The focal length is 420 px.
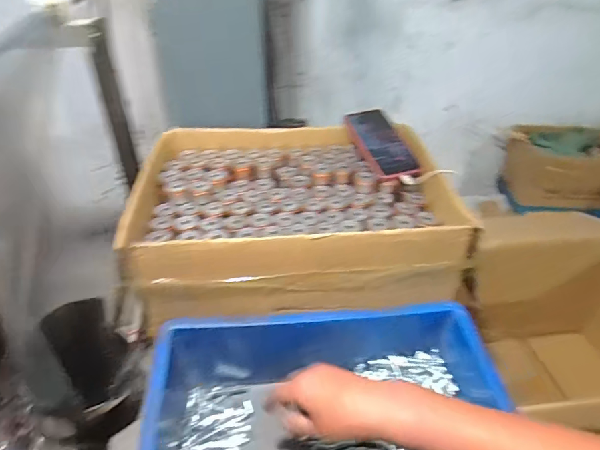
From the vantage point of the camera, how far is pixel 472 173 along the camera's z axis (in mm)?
1483

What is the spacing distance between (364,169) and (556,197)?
3.155 ft

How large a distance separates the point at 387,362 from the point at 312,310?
0.149 m

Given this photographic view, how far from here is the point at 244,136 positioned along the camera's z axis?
76.4 centimetres

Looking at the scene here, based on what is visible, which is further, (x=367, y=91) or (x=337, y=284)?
(x=367, y=91)

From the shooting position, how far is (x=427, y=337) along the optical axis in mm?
624

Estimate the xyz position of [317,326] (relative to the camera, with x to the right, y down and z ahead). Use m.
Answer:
(0.026, 0.154, 0.642)

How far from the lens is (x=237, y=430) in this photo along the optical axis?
1.870 feet

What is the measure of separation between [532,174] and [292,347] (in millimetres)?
1119

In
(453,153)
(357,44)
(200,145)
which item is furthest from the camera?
(453,153)

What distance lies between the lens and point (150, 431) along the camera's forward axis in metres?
0.436

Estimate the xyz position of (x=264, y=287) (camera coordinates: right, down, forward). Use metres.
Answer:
(-0.045, 0.079, 0.533)

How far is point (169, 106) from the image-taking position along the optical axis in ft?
2.372

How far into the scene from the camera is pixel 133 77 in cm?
67.7

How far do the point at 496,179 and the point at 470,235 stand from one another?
1.076 m

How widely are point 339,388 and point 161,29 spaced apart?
0.588 m

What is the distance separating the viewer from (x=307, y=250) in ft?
1.658

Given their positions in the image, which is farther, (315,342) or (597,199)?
(597,199)

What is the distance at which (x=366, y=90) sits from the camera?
4.253ft

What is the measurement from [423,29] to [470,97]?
26.9cm

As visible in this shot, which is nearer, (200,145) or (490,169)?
(200,145)

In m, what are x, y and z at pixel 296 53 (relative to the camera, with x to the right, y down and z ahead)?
(-0.008, -0.485, 1.187)

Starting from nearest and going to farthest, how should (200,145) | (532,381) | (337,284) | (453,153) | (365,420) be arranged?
1. (365,420)
2. (337,284)
3. (200,145)
4. (532,381)
5. (453,153)
